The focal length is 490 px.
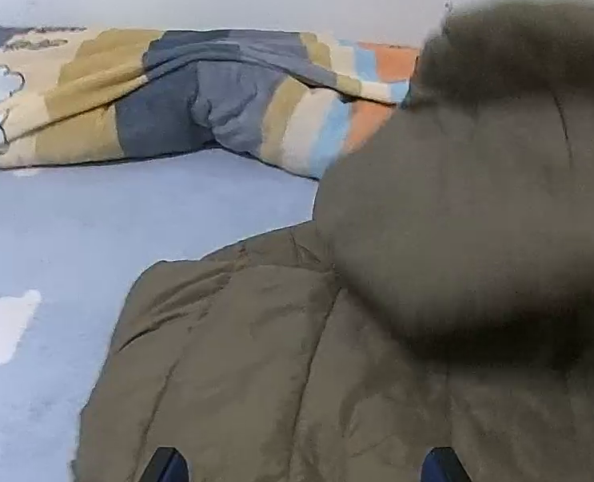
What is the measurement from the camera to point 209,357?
24.5 cm

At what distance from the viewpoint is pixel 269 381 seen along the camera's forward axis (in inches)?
9.01

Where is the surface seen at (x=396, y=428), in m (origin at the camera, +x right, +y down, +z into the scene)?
(0.044, 0.082, 0.202)

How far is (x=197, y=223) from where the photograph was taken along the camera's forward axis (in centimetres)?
48.0

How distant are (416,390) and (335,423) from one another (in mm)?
46

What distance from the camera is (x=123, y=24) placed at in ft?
3.093

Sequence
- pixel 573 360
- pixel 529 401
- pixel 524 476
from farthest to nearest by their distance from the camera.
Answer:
1. pixel 573 360
2. pixel 529 401
3. pixel 524 476

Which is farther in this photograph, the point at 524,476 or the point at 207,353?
the point at 207,353

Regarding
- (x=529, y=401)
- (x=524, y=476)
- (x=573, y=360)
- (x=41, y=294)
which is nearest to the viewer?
(x=524, y=476)

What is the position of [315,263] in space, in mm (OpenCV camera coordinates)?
(14, 18, 383)

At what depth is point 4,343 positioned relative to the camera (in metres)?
0.320

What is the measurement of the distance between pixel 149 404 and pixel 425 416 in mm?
132

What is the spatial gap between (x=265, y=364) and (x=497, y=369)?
0.124 metres

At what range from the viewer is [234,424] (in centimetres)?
20.6

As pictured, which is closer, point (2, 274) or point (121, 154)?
point (2, 274)

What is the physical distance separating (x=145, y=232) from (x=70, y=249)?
0.074 meters

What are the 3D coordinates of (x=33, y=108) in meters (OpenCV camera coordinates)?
(-0.323, -0.179, 0.538)

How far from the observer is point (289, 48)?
0.636m

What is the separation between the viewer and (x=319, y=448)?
0.197 meters

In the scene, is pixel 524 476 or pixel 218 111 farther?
pixel 218 111

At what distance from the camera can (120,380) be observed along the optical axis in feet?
0.787

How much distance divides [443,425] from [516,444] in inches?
1.51

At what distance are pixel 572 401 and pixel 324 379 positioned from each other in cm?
14.0
